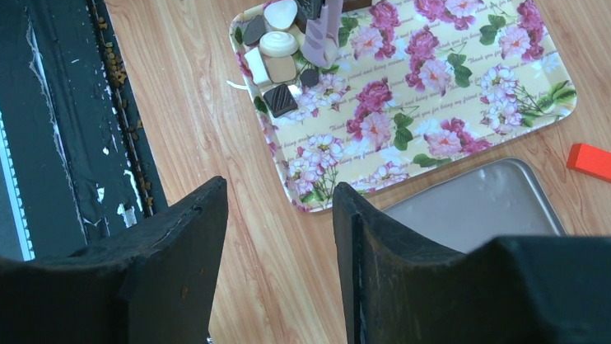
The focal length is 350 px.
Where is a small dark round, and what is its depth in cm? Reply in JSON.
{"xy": [310, 76], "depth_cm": 35.3}
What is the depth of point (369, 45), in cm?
36.1
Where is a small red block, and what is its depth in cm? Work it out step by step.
Location: (599, 163)
Edges: (596, 177), (605, 150)
Span in the image = √((605 - 596)² + (177 - 150)²) = 28 px
Physical span ≈ 2.8 cm
Depth = focal length · physical span / span in the image = 350 · 2.8 / 28 = 35.0 cm
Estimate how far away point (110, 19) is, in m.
0.382
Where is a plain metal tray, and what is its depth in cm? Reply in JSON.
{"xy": [475, 204], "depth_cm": 34.1}
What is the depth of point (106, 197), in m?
0.359
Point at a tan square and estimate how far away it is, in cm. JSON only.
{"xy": [282, 69], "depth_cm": 35.3}
